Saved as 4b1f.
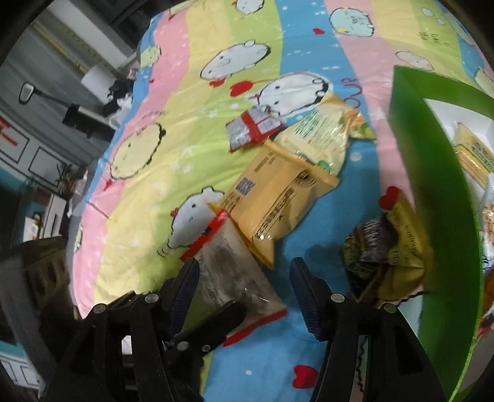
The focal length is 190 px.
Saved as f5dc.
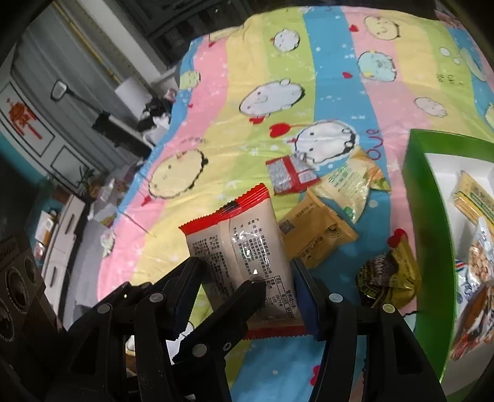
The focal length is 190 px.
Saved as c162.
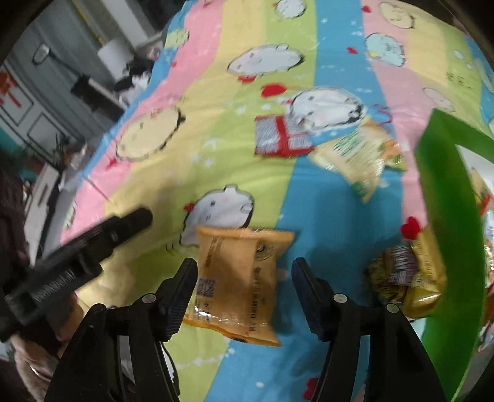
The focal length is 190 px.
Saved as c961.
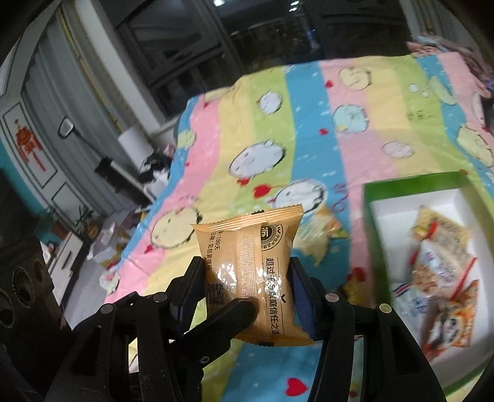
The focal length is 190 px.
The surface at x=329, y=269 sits 23.6 cm from the camera.
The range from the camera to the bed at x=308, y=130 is 49.6 cm.
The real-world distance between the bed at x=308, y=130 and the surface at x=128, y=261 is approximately 60.7 cm.
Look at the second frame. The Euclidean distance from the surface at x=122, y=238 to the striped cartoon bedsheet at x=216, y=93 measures 46.2 cm.
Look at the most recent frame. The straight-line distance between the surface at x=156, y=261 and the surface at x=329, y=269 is 34.6 cm.
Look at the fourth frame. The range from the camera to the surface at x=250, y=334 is 9.7 cm.
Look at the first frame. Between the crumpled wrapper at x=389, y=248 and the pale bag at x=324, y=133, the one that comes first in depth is the crumpled wrapper.
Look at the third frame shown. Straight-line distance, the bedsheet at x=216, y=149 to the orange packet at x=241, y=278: 16.4 cm.
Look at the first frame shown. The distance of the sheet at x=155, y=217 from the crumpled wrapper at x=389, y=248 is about 24.6 cm.
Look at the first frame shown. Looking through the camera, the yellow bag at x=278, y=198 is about 13.7 cm away.
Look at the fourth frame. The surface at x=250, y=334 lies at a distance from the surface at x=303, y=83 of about 61.4 cm.
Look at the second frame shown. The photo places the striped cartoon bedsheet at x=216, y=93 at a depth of 48.1 cm.
